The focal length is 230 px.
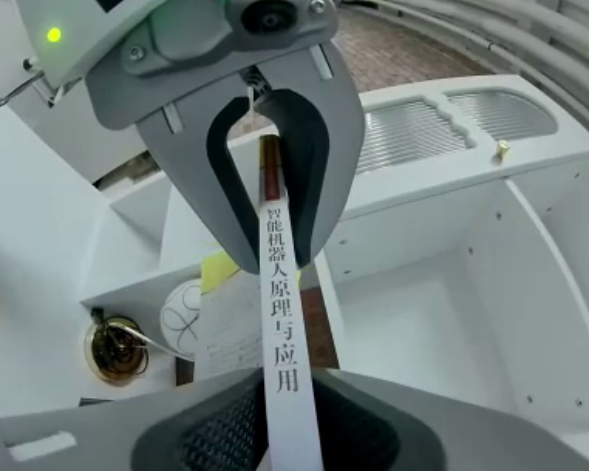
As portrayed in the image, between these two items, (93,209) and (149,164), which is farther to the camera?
(149,164)

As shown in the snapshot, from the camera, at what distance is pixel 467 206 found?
0.34 meters

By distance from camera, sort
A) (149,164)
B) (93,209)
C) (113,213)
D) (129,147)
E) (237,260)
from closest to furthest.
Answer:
(237,260) → (93,209) → (113,213) → (129,147) → (149,164)

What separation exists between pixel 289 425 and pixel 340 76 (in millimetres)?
139

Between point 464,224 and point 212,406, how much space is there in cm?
48.7

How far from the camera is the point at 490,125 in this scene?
1.132ft

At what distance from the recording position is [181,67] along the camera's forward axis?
0.07 m

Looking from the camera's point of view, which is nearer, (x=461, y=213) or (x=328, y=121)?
(x=328, y=121)

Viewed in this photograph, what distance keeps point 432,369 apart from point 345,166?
473 millimetres

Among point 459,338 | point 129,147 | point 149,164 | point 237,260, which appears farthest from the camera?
point 149,164

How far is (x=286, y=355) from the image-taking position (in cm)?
8.4

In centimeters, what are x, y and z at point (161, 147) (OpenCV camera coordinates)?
(-5.6, -3.8, 8.9)

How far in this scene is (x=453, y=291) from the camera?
44.6 cm

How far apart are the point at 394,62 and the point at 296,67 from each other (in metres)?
1.59

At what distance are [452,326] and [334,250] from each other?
0.31m

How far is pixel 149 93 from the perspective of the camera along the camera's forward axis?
0.08 meters

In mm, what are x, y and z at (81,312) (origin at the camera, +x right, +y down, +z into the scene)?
(-455, 159, 378)

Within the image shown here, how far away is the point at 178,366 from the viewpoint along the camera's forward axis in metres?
0.53

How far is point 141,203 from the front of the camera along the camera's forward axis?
0.56 metres

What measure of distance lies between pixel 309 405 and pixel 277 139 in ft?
0.47

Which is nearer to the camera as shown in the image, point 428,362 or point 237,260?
point 237,260

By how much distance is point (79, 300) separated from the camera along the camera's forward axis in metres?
0.38

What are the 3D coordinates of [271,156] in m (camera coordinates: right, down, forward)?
(-0.014, -0.047, 0.135)
